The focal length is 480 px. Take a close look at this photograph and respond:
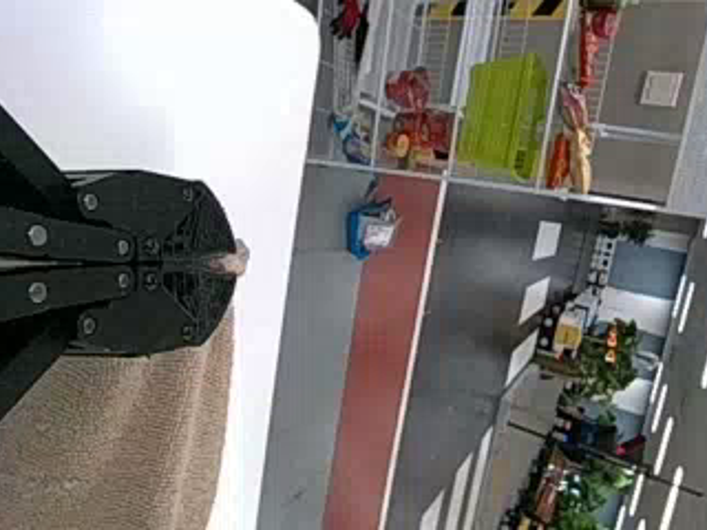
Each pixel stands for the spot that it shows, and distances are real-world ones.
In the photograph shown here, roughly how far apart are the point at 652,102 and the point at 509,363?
5297 mm

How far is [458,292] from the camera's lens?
13.172ft

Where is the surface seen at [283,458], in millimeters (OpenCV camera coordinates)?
(-315, 890, 2234)

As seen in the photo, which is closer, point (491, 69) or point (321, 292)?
point (491, 69)

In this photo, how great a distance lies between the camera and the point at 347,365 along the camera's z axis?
278.3 cm

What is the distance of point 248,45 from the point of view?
0.511 metres

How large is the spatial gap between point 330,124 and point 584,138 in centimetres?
89.1

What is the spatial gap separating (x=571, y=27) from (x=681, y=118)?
0.689 meters

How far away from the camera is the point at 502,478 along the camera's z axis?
7736 mm

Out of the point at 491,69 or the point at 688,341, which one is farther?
the point at 688,341

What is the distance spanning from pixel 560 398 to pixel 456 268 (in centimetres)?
756.3

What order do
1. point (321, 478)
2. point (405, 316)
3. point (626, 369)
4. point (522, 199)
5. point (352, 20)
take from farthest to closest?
point (626, 369) > point (522, 199) > point (405, 316) > point (321, 478) > point (352, 20)

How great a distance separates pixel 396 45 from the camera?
2162 millimetres

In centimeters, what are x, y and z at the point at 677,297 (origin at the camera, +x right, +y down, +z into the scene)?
(800.0, 79.6, 1110.6)

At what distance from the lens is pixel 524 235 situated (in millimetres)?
5623

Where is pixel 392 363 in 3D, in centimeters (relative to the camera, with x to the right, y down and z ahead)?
(27.1, 67.6, 328.6)

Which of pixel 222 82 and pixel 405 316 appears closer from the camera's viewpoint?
pixel 222 82

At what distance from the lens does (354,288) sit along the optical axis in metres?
2.455

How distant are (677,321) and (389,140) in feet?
38.226

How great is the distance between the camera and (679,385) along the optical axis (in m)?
8.826

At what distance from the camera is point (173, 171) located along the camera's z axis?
472 millimetres

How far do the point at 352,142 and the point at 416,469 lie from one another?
324.5 centimetres

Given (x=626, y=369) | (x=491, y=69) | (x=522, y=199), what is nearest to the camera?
(x=491, y=69)
